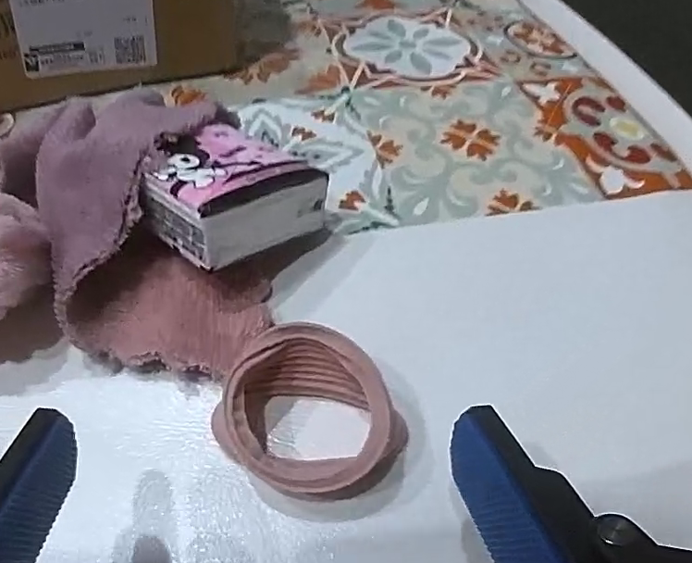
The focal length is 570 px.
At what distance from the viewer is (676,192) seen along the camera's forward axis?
0.749 feet

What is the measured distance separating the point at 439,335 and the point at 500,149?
10.5 centimetres

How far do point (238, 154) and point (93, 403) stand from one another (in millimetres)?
93

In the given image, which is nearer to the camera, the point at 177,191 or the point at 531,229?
the point at 177,191

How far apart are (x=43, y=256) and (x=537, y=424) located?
16.3 cm

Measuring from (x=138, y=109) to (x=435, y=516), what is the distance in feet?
0.553

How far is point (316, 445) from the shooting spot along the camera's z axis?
154mm

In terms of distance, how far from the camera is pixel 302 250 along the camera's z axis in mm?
202

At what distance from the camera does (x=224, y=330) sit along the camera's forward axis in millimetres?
170

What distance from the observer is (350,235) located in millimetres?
207

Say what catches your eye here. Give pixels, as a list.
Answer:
- pink ring (310, 407)

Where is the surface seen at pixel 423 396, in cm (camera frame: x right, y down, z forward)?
(2.3, 3.4, 16.6)

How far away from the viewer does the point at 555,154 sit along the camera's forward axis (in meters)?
0.242

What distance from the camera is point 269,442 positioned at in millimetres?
155

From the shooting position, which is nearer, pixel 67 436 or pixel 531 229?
pixel 67 436

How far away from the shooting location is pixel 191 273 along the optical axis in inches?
7.18

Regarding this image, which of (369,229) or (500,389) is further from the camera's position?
(369,229)

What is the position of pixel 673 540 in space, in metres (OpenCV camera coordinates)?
(0.098, 0.075, 0.134)
